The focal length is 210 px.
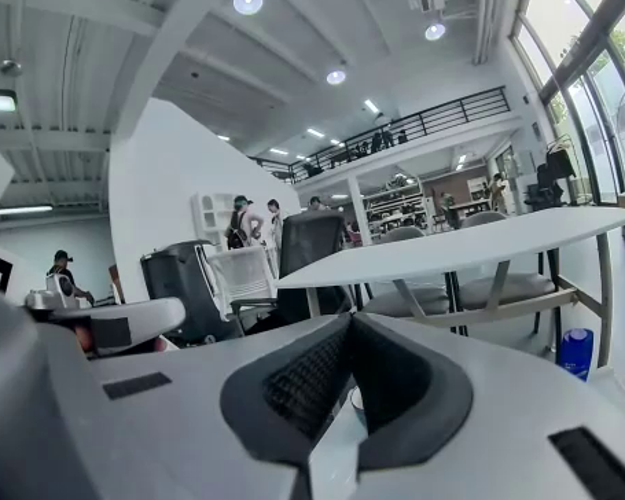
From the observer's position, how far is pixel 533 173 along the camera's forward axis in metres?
2.87

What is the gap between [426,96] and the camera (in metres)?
4.09

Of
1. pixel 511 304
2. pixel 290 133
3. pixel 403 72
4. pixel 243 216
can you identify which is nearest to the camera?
pixel 511 304

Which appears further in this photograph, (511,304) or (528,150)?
(528,150)

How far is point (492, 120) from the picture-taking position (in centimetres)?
316.4

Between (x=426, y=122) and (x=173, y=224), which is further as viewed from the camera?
(x=426, y=122)

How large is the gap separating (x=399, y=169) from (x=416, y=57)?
135.67 inches

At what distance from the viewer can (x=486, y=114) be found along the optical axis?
330.9cm

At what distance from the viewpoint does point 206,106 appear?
5.48 metres

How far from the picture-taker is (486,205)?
4.07 meters

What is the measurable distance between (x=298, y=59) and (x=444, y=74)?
415.1 cm

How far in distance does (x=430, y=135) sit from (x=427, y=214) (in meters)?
2.17

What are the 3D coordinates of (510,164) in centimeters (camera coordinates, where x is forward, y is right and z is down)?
(337.3, 487.0, -199.6)

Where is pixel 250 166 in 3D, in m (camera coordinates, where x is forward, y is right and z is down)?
(4.301, -1.399, -1.756)

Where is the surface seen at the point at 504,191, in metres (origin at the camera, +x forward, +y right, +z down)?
(3.819, 5.004, -1.375)

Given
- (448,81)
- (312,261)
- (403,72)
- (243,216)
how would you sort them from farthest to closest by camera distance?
1. (403,72)
2. (448,81)
3. (243,216)
4. (312,261)

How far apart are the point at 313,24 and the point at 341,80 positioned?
162.7cm

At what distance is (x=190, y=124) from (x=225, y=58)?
2.81 metres

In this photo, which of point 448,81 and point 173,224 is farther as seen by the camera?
point 448,81

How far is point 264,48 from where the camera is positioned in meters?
3.92

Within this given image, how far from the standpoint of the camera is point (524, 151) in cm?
293.4

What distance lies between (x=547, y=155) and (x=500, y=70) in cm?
273.0

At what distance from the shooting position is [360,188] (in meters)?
6.31
